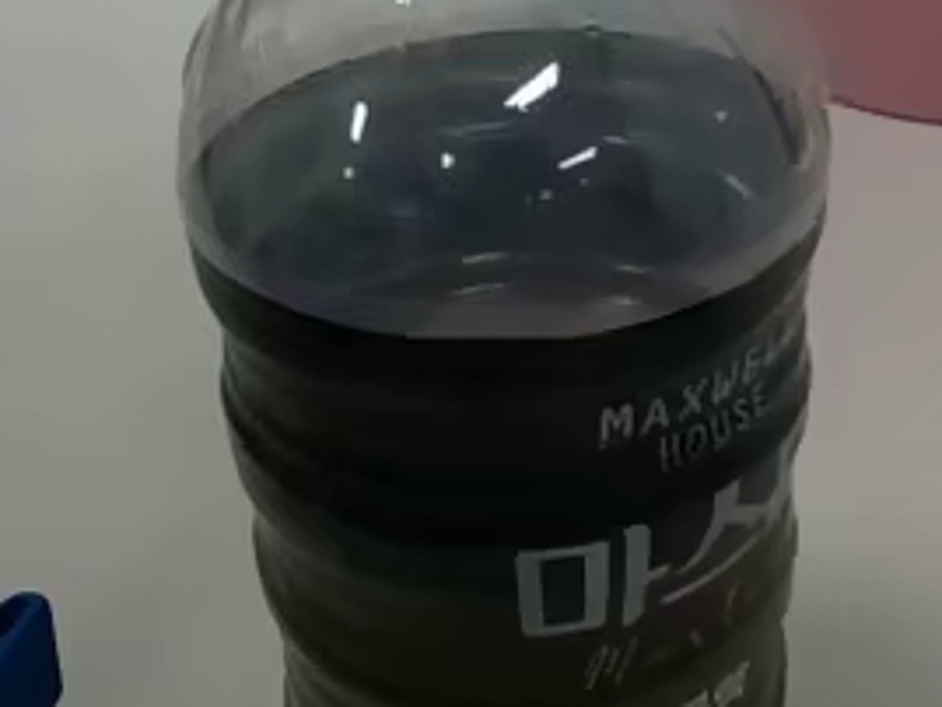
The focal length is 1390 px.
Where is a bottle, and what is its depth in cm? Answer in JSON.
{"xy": [502, 208], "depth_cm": 12.2}
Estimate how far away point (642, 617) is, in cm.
14.5
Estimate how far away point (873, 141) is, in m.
0.398
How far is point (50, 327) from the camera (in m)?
0.332
